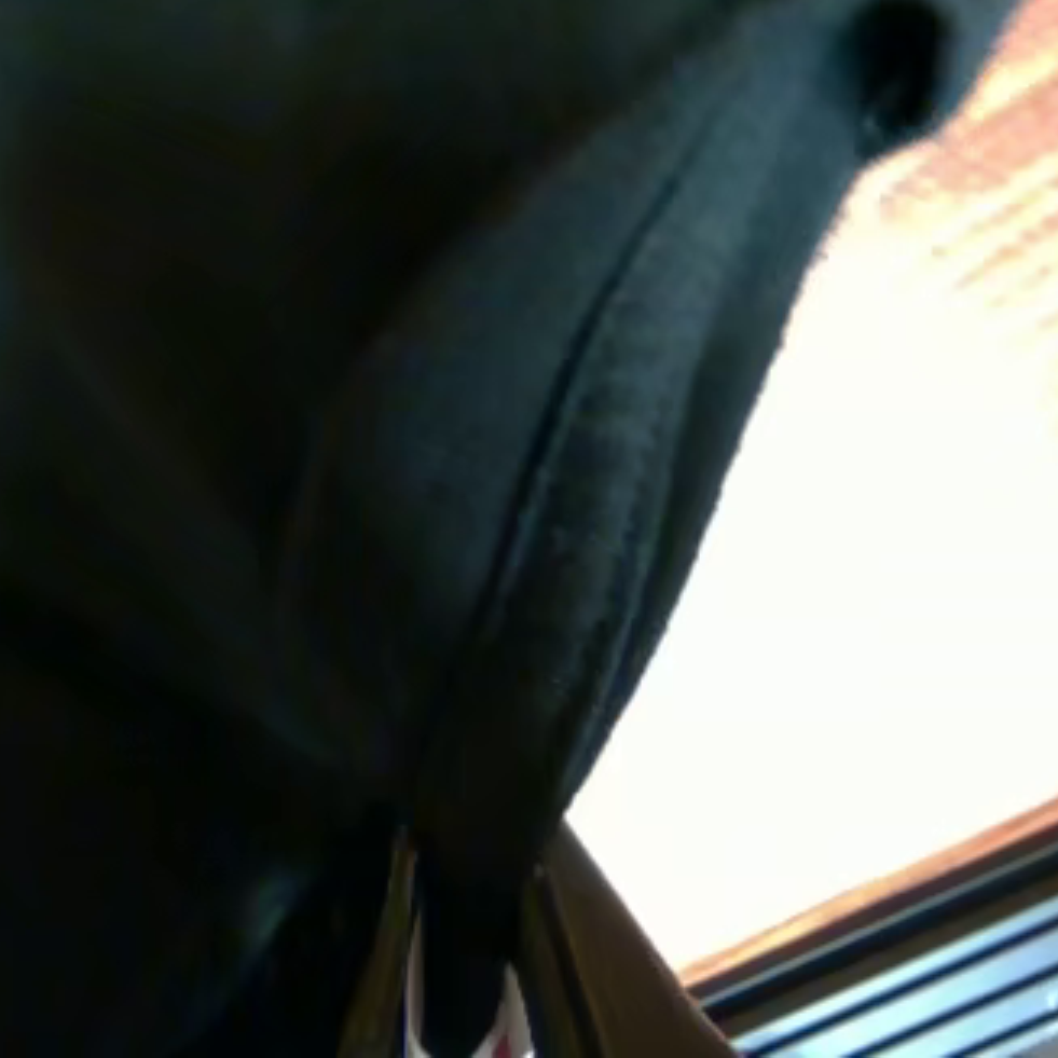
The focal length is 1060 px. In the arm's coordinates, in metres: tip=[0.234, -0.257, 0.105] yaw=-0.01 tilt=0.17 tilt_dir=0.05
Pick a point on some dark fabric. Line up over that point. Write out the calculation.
Dark fabric: pixel (260, 215)
Spot straight below the gripper: (370, 441)
Offset right in the picture ≈ -0.016 m
Offset up in the picture ≈ 0.035 m
Picture right, in the arm's axes = (cos(yaw), sin(yaw)) = (cos(-0.01), sin(-0.01)) = (1.000, -0.010)
Picture up, in the arm's axes = (-sin(yaw), cos(yaw)) = (0.010, 1.000)
Move = offset right × picture right + offset up × picture up = -0.016 × (1.000, -0.010) + 0.035 × (0.010, 1.000) = (-0.016, 0.035) m
Target = tip + move = (0.234, -0.257) + (-0.016, 0.035) = (0.218, -0.222) m
Distance to move = √((-0.016)² + 0.035²) = 0.038 m
Lined up before the move (within 0.02 m)? 0.038 ≥ 0.02, so no
